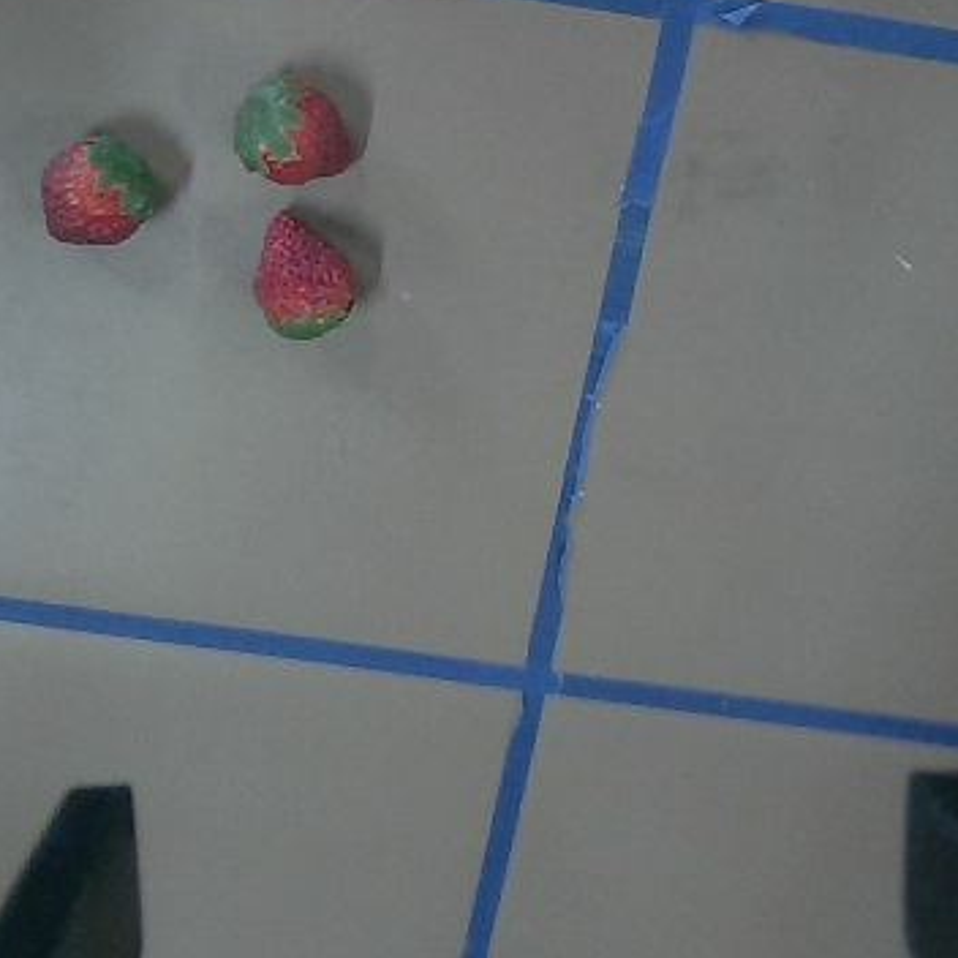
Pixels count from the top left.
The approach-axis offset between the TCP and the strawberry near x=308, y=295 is 223 millimeters.
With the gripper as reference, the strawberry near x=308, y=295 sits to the left.
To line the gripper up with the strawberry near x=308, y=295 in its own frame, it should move 47 millimeters left and 53 millimeters up.
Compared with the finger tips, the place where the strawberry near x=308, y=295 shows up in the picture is higher.
